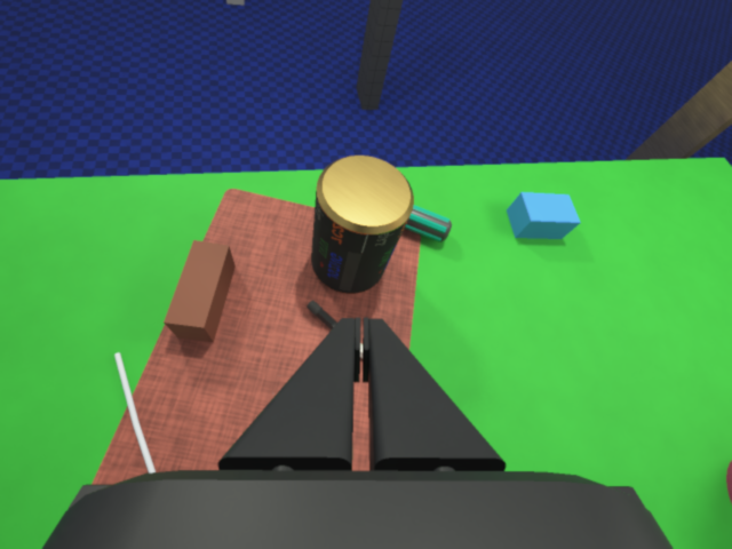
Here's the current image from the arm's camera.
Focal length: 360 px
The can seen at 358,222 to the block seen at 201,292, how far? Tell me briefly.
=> Around 5.4 inches.
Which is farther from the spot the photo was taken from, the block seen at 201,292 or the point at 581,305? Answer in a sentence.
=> That's the point at 581,305.
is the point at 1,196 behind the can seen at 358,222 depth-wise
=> Yep.
